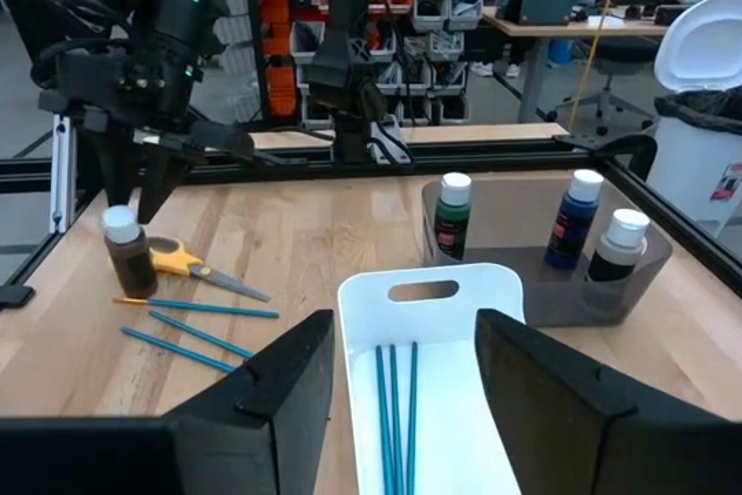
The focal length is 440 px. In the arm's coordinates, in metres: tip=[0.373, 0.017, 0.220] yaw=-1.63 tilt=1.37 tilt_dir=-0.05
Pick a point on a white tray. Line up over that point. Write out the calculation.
White tray: pixel (463, 466)
Going straight down, the gripper lands: below the picture
Gap right in the picture ≈ 0.052 m
Gap up in the picture ≈ 0.093 m
Picture right, in the arm's axes = (cos(yaw), sin(yaw)) = (cos(-1.63), sin(-1.63)) = (-0.059, -0.998)
Picture up, in the arm's axes = (-sin(yaw), cos(yaw)) = (0.998, -0.059)
Move = gap right × picture right + gap up × picture up = 0.052 × (-0.059, -0.998) + 0.093 × (0.998, -0.059) = (0.090, -0.057) m
Target = tip + move = (0.373, 0.017) + (0.090, -0.057) = (0.463, -0.040) m
Distance to move = √(0.090² + (-0.057)²) = 0.107 m
Lined up already (within 0.02 m)? 0.107 ≥ 0.02, so no
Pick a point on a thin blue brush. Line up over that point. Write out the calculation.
Thin blue brush: pixel (161, 316)
Going straight down, the gripper lands: below the picture
Gap right in the picture ≈ -0.206 m
Gap up in the picture ≈ 0.234 m
Picture right, in the arm's axes = (cos(yaw), sin(yaw)) = (cos(-1.63), sin(-1.63)) = (-0.059, -0.998)
Picture up, in the arm's axes = (-sin(yaw), cos(yaw)) = (0.998, -0.059)
Move = gap right × picture right + gap up × picture up = -0.206 × (-0.059, -0.998) + 0.234 × (0.998, -0.059) = (0.246, 0.192) m
Target = tip + move = (0.373, 0.017) + (0.246, 0.192) = (0.619, 0.209) m
Distance to move = √(0.246² + 0.192²) = 0.312 m
Lined up already (within 0.02 m)? 0.312 ≥ 0.02, so no
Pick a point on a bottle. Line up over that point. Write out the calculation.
Bottle: pixel (125, 234)
Going straight down, the gripper lands: below the picture
Gap right in the picture ≈ -0.226 m
Gap up in the picture ≈ 0.256 m
Picture right, in the arm's axes = (cos(yaw), sin(yaw)) = (cos(-1.63), sin(-1.63)) = (-0.059, -0.998)
Picture up, in the arm's axes = (-sin(yaw), cos(yaw)) = (0.998, -0.059)
Move = gap right × picture right + gap up × picture up = -0.226 × (-0.059, -0.998) + 0.256 × (0.998, -0.059) = (0.269, 0.210) m
Target = tip + move = (0.373, 0.017) + (0.269, 0.210) = (0.642, 0.227) m
Distance to move = √(0.269² + 0.210²) = 0.341 m
Lined up already (within 0.02 m)? 0.341 ≥ 0.02, so no
